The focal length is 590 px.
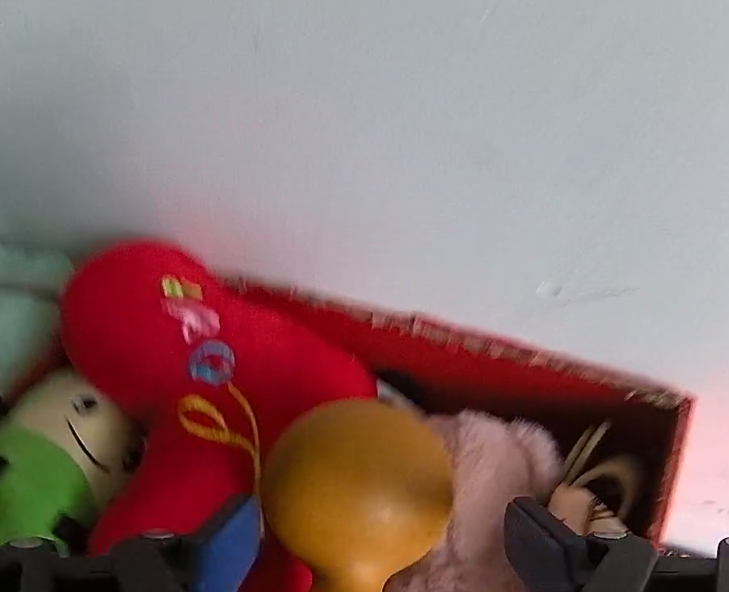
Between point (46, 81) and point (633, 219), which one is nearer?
point (633, 219)

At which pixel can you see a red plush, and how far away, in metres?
(212, 384), 0.228 metres

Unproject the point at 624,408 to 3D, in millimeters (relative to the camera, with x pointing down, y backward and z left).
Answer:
(43, -221, -105)

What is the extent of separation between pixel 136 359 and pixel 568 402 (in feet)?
0.598

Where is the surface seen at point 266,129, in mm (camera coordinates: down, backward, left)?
(-69, -236, 40)

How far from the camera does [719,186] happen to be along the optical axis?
0.163 meters

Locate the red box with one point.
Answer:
[669, 455]

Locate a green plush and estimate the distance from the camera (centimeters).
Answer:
(34,472), 19.9 centimeters

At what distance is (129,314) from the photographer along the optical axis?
25.1 cm

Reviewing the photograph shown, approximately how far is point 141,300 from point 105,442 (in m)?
0.065

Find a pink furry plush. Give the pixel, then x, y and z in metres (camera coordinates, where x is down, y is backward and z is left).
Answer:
[482, 521], at (0.077, -0.192, -0.041)

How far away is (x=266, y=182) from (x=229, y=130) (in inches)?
1.12

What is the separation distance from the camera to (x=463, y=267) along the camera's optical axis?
0.236 metres

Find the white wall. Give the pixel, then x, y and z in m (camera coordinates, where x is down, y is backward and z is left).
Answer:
(381,77), at (-0.076, -0.198, -0.006)

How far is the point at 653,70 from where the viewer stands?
0.153 metres

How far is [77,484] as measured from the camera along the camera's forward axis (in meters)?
0.208

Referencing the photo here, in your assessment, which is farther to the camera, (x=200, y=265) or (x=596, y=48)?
(x=200, y=265)

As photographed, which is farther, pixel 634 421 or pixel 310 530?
pixel 634 421

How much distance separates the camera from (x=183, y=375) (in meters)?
0.232

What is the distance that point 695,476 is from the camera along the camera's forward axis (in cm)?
24.2

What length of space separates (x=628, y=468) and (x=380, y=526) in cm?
10.4

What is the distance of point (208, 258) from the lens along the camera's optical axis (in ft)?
1.008

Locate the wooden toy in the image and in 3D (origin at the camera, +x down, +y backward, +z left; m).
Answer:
(353, 529), at (0.059, -0.144, 0.003)
